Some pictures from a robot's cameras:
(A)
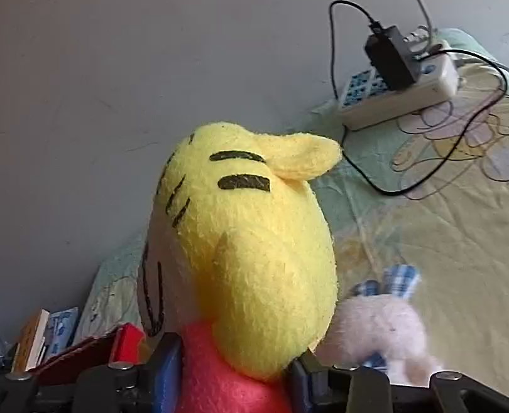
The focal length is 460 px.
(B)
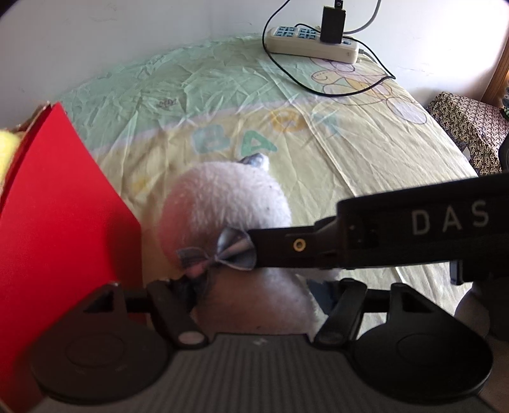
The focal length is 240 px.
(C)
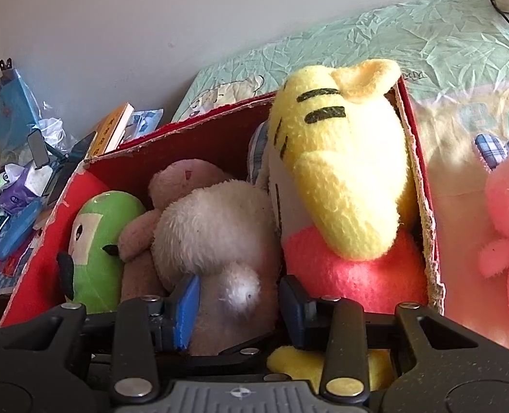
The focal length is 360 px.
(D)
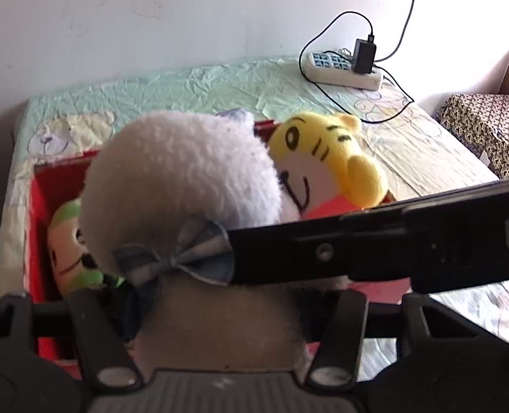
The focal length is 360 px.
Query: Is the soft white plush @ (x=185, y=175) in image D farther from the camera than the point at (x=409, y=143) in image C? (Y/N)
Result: N
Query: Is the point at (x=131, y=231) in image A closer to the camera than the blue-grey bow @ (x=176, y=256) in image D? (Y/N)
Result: N
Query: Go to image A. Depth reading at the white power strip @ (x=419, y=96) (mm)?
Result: roughly 527 millimetres
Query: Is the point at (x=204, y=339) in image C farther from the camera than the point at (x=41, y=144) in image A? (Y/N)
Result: N
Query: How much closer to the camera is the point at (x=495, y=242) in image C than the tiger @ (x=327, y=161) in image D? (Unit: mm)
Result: 77 millimetres
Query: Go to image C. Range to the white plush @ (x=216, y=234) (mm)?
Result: roughly 178 millimetres
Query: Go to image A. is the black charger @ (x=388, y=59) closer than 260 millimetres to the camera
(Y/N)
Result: N
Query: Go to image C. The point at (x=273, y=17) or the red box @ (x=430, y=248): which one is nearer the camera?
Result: the red box @ (x=430, y=248)
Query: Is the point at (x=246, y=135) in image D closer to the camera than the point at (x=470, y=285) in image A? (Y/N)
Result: Y
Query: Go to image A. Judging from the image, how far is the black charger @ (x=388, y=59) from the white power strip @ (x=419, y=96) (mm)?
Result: roughly 60 millimetres
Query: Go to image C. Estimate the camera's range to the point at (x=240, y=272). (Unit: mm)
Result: roughly 164 millimetres
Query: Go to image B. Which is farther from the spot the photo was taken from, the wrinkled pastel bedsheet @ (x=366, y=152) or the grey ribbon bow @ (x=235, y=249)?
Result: the wrinkled pastel bedsheet
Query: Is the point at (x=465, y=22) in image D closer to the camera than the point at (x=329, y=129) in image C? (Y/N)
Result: N
